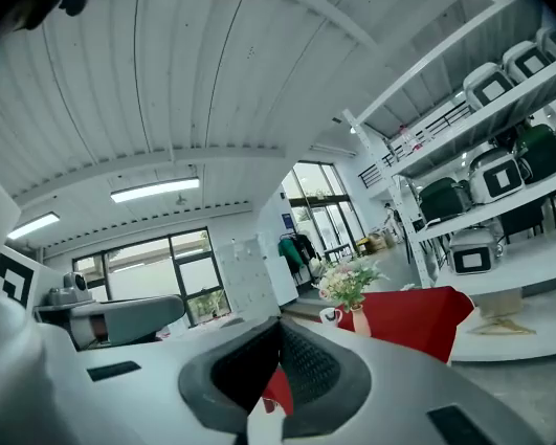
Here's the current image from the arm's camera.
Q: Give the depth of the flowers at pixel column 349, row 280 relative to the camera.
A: 0.45 m
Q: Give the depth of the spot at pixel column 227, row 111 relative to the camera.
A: 1.64 m
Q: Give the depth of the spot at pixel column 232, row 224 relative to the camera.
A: 3.89 m
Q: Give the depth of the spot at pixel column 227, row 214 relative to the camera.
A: 3.85 m
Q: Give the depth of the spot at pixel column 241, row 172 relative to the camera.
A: 2.86 m
